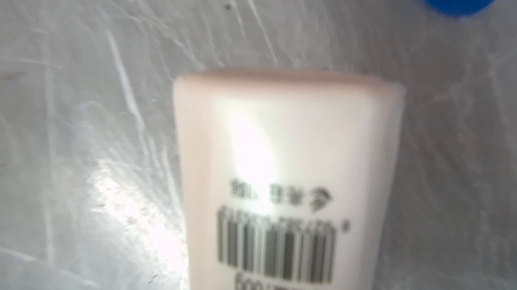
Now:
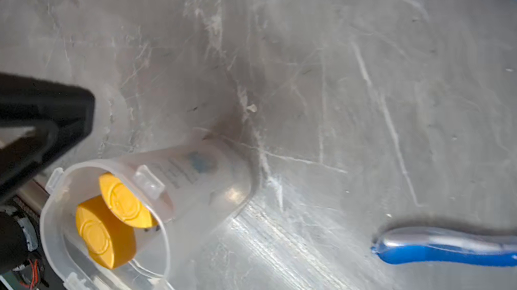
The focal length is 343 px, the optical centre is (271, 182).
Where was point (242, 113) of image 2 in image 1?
out of view
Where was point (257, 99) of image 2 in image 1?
out of view
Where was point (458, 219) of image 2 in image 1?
out of view
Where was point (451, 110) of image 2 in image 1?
hidden
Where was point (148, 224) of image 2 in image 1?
out of view
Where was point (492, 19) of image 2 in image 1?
[373, 34]
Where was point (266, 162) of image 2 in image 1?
out of view
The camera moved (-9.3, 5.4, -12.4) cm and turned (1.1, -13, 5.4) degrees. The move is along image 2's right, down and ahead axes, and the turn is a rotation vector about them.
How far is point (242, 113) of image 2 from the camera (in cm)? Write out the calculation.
Same point in image 1: out of view, so can't triangulate
Depth by eye ≈ 28.8 cm
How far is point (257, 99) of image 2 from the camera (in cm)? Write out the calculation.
Same point in image 1: out of view, so can't triangulate
Depth by eye ≈ 28.2 cm
